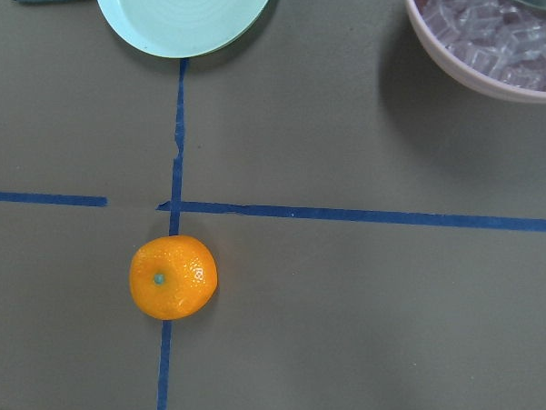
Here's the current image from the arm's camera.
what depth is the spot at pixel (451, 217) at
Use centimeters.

35.5 cm.

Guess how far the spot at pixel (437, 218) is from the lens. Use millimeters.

358 mm.

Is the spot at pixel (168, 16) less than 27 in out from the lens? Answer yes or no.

Yes.

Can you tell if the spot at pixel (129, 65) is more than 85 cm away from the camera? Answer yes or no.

No.

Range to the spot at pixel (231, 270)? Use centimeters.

39.0 cm.

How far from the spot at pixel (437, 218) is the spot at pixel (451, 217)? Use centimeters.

1.2 cm.

